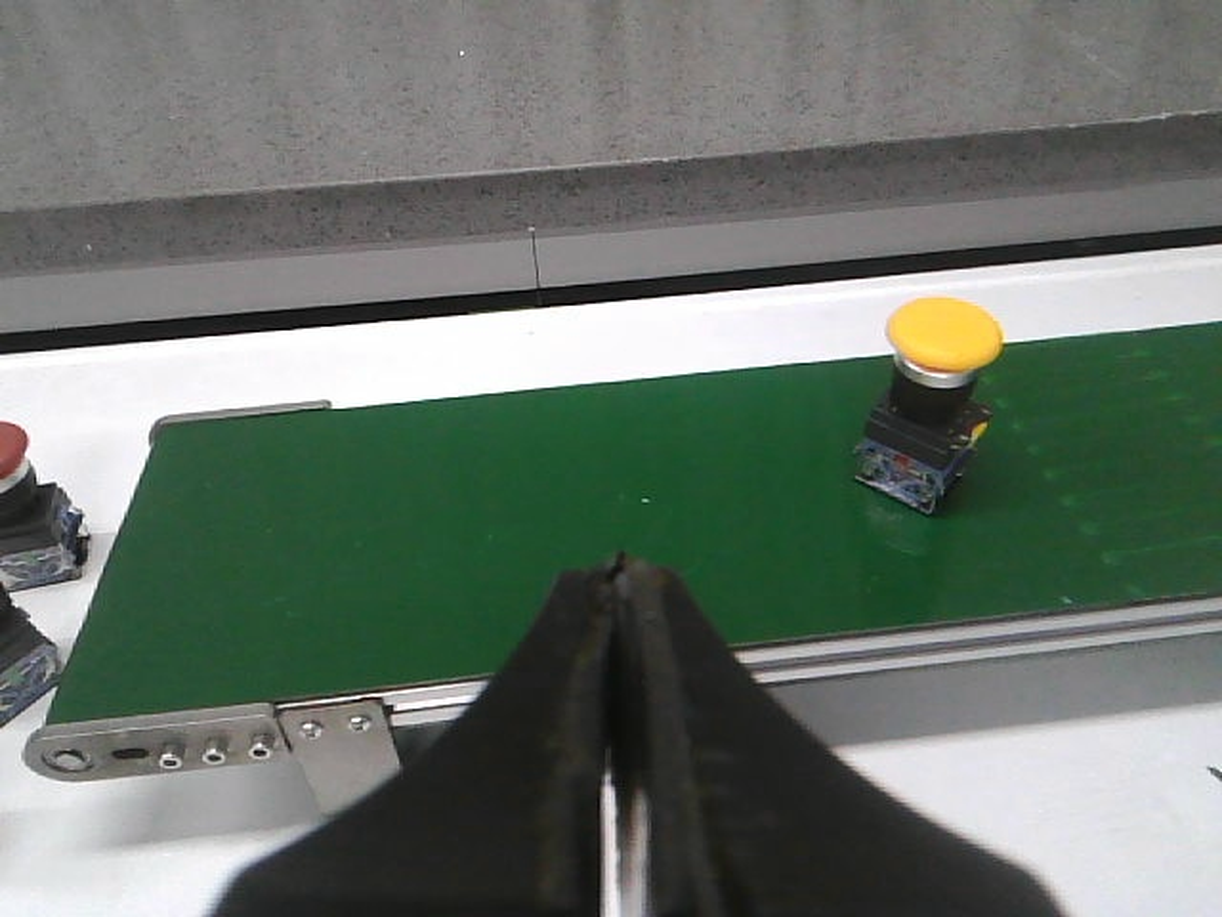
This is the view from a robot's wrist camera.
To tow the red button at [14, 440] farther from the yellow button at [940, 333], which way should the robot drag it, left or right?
left
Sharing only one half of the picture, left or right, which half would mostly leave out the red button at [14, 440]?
right
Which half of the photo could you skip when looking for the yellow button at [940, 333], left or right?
left
